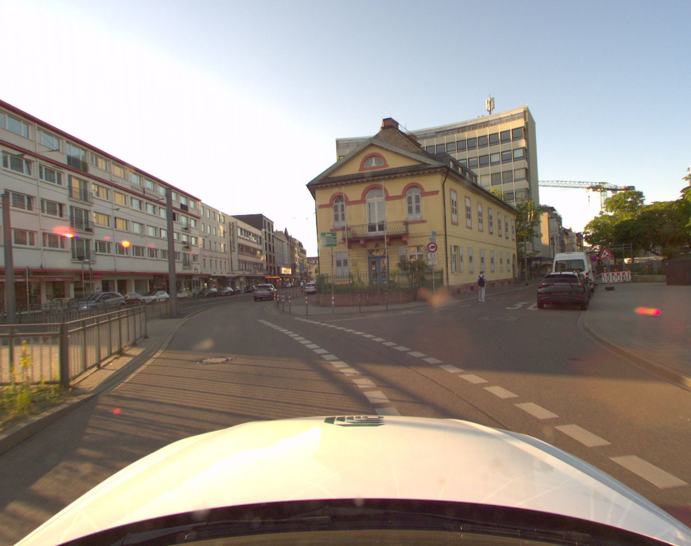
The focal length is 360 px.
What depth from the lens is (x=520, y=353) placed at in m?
6.85

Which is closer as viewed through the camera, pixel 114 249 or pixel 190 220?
pixel 114 249

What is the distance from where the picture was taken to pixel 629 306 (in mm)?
13879

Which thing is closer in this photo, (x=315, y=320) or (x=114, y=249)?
(x=315, y=320)

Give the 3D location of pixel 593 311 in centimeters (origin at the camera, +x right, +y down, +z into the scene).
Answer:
(897, 136, 1298)

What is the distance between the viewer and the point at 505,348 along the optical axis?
286 inches

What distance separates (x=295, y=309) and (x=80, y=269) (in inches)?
1053

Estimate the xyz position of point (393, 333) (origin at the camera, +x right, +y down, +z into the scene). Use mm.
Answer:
(1304, 1608, 9741)

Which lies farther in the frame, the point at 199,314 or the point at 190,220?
the point at 190,220

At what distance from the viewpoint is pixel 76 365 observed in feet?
21.8

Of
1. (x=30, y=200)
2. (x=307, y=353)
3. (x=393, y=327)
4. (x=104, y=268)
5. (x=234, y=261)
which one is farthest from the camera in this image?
(x=234, y=261)

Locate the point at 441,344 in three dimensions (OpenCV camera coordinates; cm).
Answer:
(216, 158, 806)

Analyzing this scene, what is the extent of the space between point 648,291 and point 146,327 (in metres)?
24.1

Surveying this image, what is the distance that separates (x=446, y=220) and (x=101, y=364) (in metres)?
23.1

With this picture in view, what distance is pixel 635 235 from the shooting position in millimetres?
76152

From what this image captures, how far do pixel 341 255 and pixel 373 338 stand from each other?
1893 cm

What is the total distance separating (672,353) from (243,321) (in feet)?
41.6

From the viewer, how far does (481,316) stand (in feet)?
41.1

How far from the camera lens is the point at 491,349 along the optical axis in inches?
286

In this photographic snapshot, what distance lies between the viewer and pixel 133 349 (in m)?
8.47

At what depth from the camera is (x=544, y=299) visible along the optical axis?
14.2m

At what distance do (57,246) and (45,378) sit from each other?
113ft

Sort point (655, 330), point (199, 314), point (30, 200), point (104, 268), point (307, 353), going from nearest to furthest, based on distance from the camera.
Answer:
point (307, 353) → point (655, 330) → point (199, 314) → point (30, 200) → point (104, 268)
